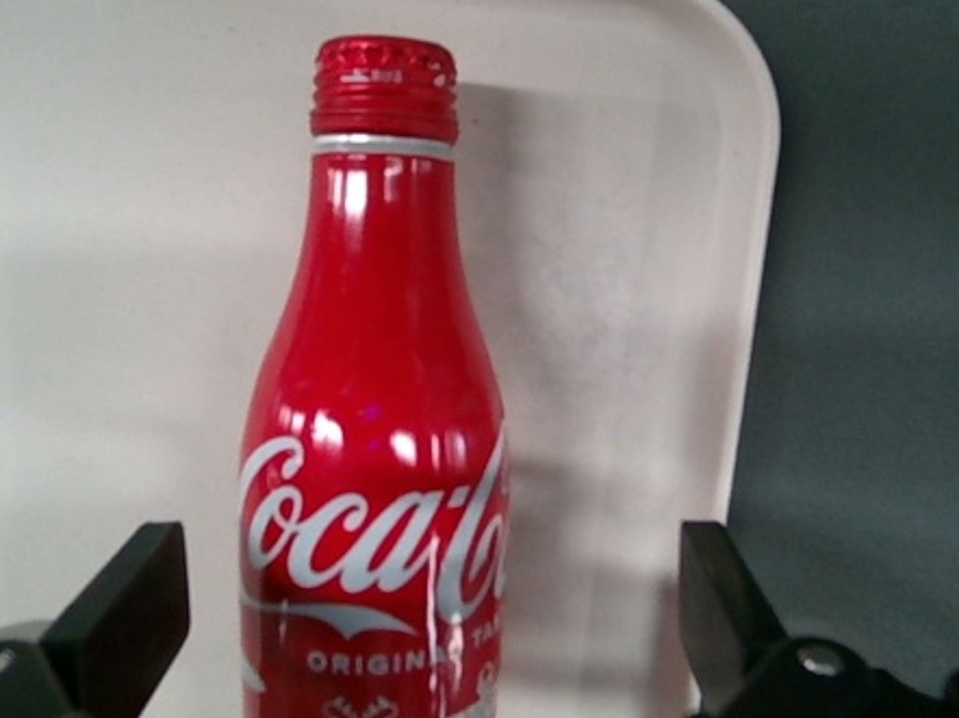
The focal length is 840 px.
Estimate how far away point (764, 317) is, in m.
0.186
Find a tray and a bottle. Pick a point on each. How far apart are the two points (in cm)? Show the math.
Tray: at (33, 163), depth ≈ 19.4 cm
Bottle: at (369, 445), depth ≈ 13.3 cm
Difference in the image plane ≈ 10.0 cm
Depth difference = 19.4 − 13.3 = 6.1 cm
Distance = √(difference in the image plane² + depth difference²) = √(10.0² + 6.1²) = 11.7 cm
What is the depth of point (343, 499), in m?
0.133
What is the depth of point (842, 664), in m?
0.093
